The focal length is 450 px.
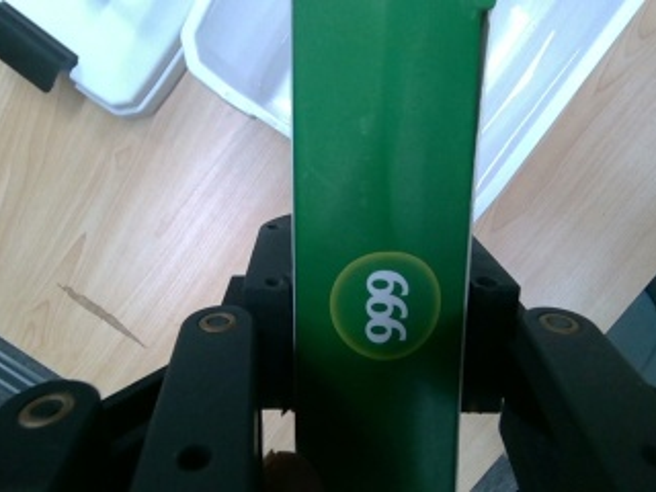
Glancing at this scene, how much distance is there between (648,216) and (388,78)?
371 mm

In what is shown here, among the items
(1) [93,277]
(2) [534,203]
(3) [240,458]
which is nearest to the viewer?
(3) [240,458]

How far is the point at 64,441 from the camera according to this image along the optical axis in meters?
0.053

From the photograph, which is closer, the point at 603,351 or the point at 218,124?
the point at 603,351

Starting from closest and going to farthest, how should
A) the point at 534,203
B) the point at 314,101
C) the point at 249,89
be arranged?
1. the point at 314,101
2. the point at 249,89
3. the point at 534,203

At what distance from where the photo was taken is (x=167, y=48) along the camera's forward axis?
317mm

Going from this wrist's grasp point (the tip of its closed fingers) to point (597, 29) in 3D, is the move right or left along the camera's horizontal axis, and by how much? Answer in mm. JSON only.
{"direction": "right", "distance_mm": 124}

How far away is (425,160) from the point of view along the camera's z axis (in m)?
0.071

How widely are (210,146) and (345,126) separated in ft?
1.008

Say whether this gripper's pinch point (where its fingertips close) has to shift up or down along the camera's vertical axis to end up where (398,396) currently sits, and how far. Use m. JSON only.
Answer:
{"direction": "down", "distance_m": 0.020}

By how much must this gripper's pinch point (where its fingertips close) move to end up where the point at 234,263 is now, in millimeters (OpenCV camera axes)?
(-85, 8, 257)

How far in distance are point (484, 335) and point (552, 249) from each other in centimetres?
31.3

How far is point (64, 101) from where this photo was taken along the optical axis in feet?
1.154

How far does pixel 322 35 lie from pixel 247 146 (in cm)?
29.7

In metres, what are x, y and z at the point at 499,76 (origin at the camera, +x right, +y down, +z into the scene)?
(0.129, -0.128, 0.337)

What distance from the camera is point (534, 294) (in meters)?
0.365

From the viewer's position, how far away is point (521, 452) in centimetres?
7.4

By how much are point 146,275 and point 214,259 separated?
0.062 meters

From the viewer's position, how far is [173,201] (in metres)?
0.363

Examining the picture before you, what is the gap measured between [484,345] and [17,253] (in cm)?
41.8

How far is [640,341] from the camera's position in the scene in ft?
1.588

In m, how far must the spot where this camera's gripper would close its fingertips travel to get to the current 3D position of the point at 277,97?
0.267

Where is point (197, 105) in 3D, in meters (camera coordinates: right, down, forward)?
(-0.104, -0.112, 0.350)

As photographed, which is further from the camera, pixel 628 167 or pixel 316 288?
pixel 628 167

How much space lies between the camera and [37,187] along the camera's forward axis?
36.4cm

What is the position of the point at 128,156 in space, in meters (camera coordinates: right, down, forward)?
(-0.164, -0.073, 0.358)

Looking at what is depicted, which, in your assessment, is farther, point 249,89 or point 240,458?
point 249,89
